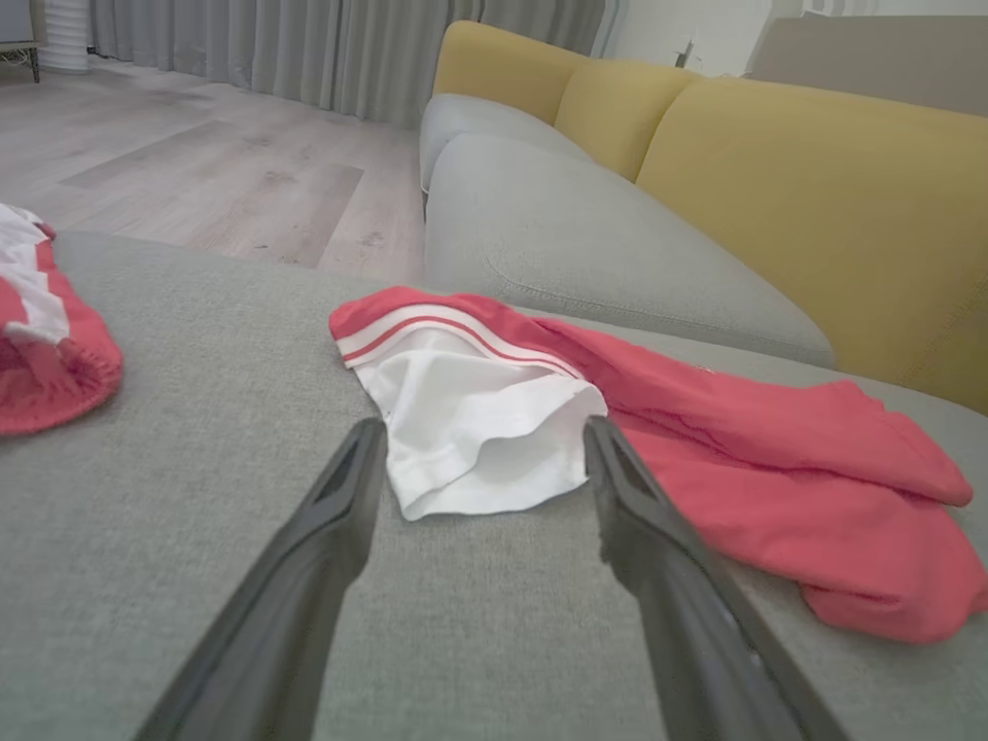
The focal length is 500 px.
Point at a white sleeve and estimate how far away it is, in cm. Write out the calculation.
Position in the image: (470, 431)
Opposite edges: (444, 303), (523, 510)
Apparent size = √((523 - 444)² + (510 - 303)²) = 222 px
Physical size ≈ 11.3 cm
Distance = focal length · physical size / apparent size = 500 · 11.3 / 222 = 25.5 cm
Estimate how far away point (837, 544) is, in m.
0.226
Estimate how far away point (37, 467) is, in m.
0.183
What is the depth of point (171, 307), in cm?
29.3
